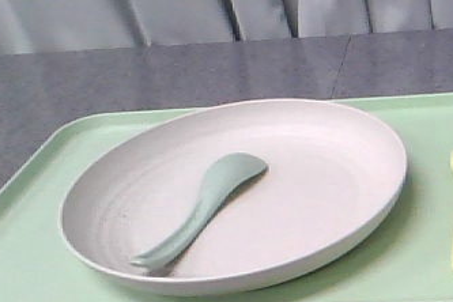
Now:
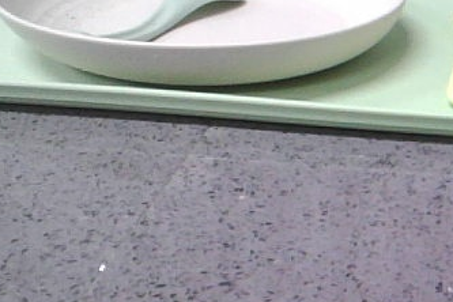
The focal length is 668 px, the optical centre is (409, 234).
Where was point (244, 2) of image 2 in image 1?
[267, 169]
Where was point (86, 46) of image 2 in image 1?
[150, 283]
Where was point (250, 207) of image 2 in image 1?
out of view
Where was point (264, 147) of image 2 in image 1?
out of view
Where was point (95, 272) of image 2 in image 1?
out of view
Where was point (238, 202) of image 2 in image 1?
out of view
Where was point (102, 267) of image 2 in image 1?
out of view
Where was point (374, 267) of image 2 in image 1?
out of view
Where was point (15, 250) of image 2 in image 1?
out of view
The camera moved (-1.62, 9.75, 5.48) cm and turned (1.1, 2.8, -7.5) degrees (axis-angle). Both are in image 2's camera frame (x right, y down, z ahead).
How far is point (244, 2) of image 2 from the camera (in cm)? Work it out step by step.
Match in image 1: (267, 169)
Lens distortion: small
With the camera's turn undone = (267, 169) rotated by (-1.1, -2.8, 7.5) degrees = (242, 161)
Parallax in y = 161 - 2 = 159 px
Pixels from centre = 161 - 234 = -73 px
Depth = (focal length * move down - pixels from centre * move ahead) / parallax = (668 * 9.75 - (-73) * 5.48) / 159 = (6513 - (-400.04)) / 159 = 6913.04 / 159 = 43.5 cm
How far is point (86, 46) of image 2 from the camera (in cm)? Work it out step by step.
Match in image 1: (150, 283)
Lens distortion: small
With the camera's turn undone = (150, 283) rotated by (-1.1, -2.8, 7.5) degrees = (106, 260)
Parallax in y = 260 - 46 = 214 px
Pixels from centre = 260 - 234 = 26 px
Depth = (focal length * move down - pixels from centre * move ahead) / parallax = (668 * 9.75 - 26 * 5.48) / 214 = (6513 - 142.48) / 214 = 6370.52 / 214 = 29.8 cm
